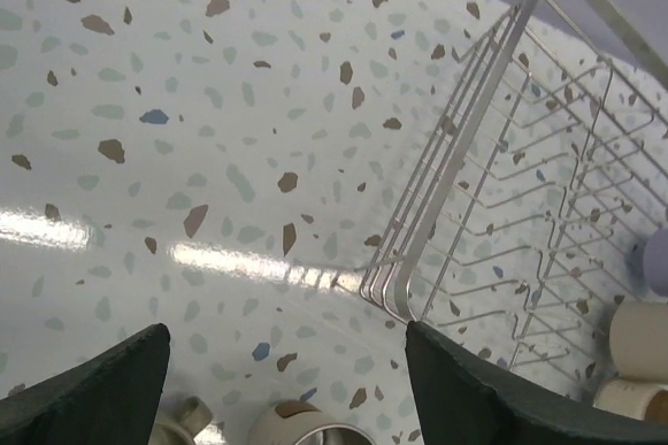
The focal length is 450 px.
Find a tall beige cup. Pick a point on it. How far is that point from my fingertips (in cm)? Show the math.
Where the fingertips would meet: pixel (288, 329), depth ≈ 14.8 cm
Tall beige cup: pixel (642, 329), depth ≈ 44.2 cm
Forward = object depth - fingertip depth = 44.2 - 14.8 = 29.4 cm
Right of the fingertips ≈ 33.6 cm
Down from the fingertips ≈ 4.9 cm
Total distance = √(forward² + right² + down²) = √(29.4² + 33.6² + 4.9²) = 44.9 cm
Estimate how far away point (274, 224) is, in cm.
35.4
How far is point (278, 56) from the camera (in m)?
0.361
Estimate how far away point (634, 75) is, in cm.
53.7
